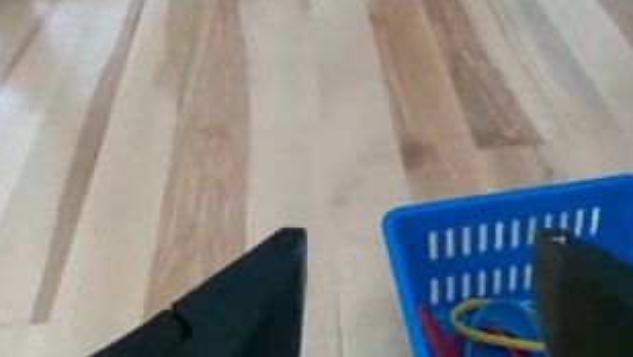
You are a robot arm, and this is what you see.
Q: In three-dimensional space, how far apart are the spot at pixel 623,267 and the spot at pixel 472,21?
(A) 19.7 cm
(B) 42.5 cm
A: B
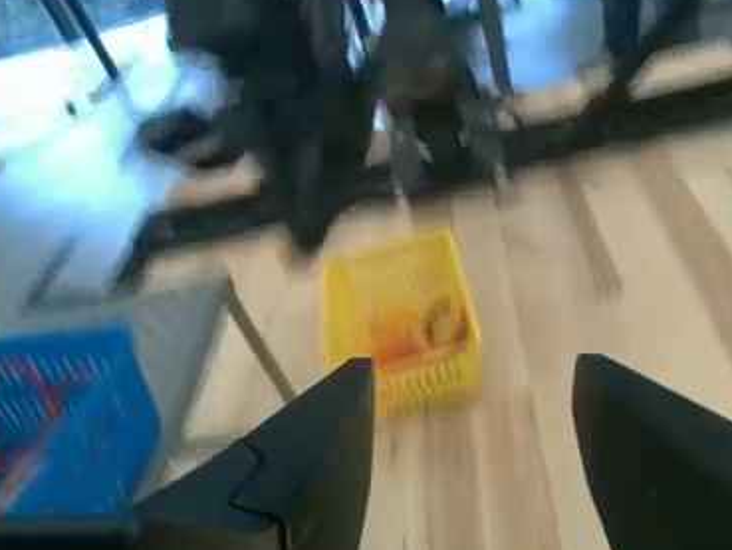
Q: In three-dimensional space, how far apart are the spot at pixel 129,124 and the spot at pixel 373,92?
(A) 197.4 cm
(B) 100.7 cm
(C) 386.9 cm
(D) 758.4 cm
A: C
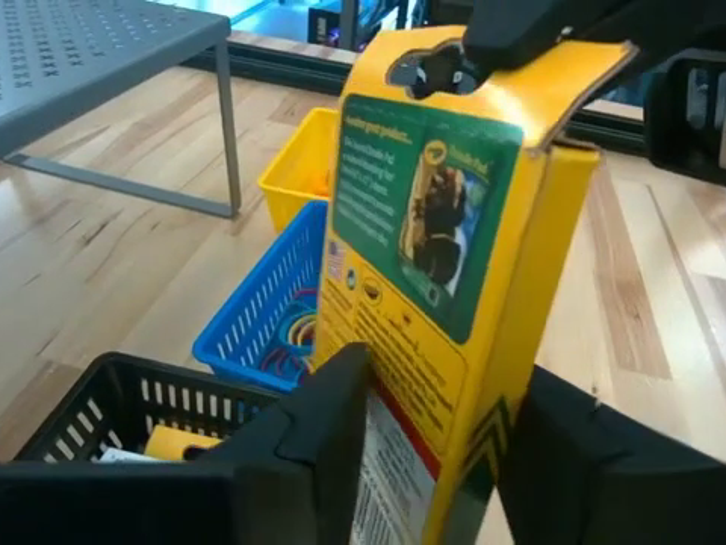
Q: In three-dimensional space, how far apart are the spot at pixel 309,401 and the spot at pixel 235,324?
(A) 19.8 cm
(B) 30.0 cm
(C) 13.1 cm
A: A
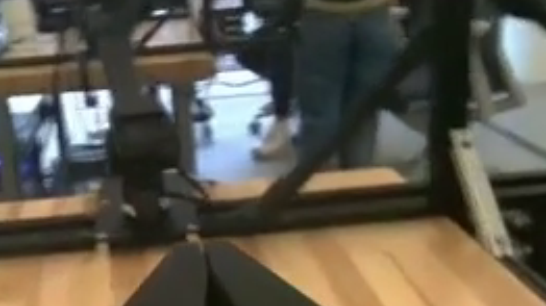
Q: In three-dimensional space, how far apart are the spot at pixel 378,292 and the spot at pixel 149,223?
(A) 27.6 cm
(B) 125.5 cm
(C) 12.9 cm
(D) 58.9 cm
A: A
